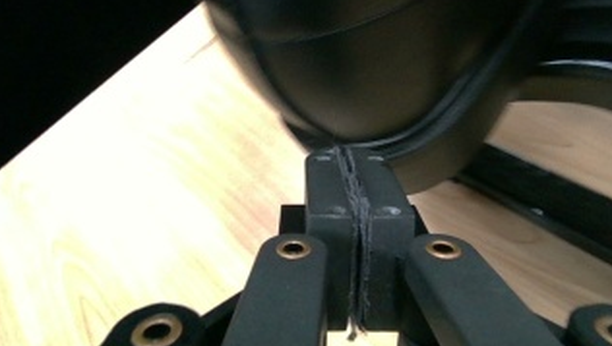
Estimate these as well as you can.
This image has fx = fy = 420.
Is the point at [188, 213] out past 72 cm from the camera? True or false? False.
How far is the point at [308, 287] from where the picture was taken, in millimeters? The depth is 62 mm.
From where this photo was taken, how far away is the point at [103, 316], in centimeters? Around 29.2 cm.
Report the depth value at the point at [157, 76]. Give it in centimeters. The camera is 42.6 cm from the point at [157, 76].
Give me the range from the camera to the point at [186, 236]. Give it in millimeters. Its depth is about 305 mm.
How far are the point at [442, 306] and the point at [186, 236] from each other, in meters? Looks like 0.268 m.
